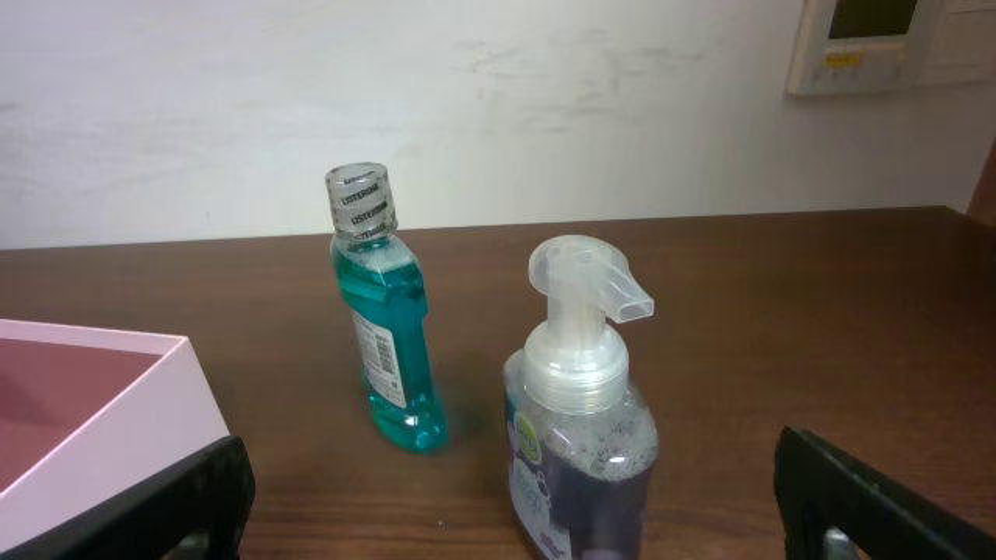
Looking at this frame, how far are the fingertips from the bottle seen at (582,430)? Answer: Approximately 9.9 cm.
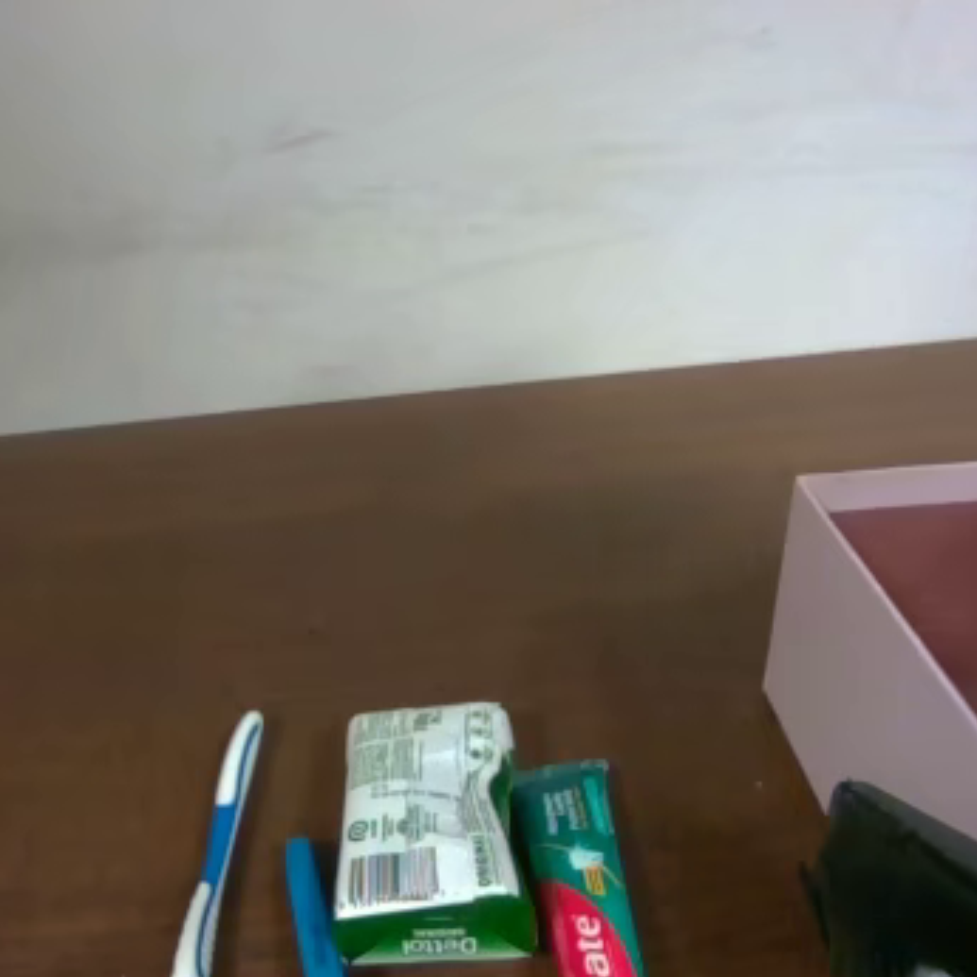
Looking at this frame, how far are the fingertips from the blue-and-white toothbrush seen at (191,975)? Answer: Approximately 19.5 cm.
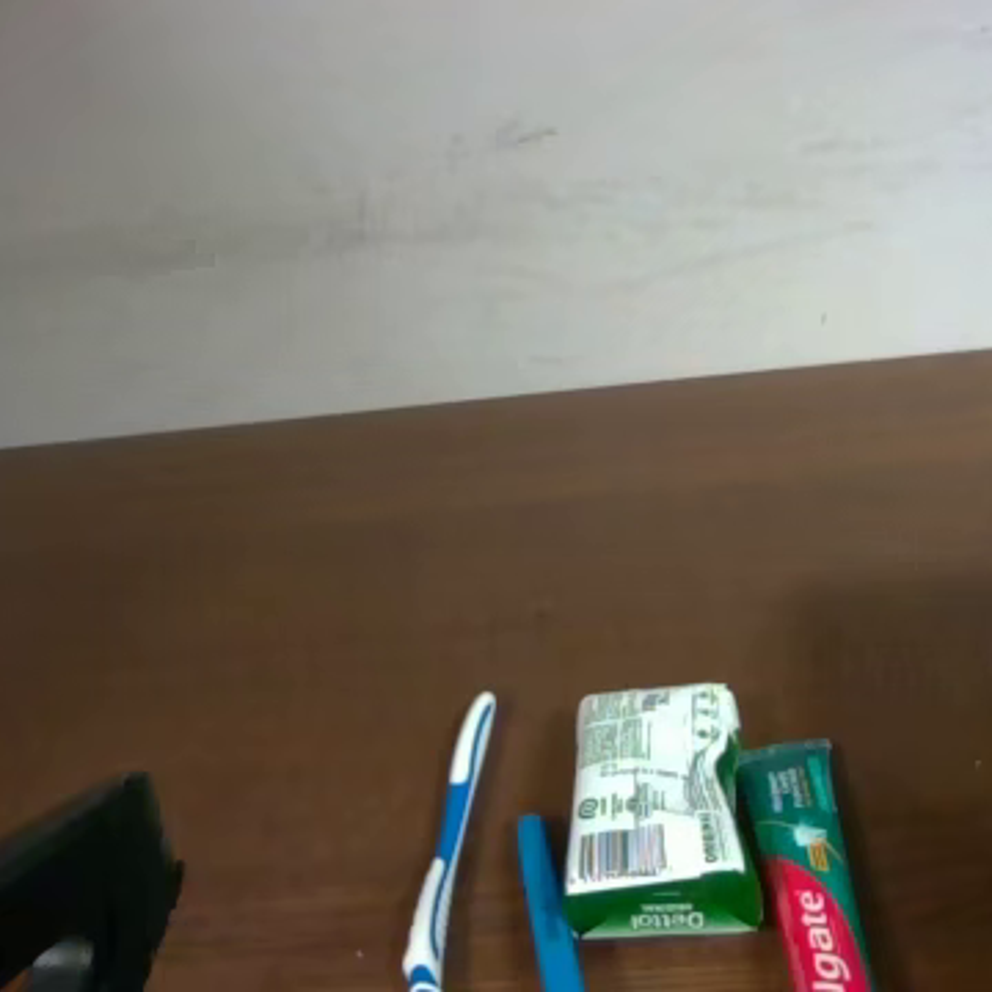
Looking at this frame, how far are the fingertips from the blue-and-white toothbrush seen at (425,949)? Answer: Approximately 19.5 cm.
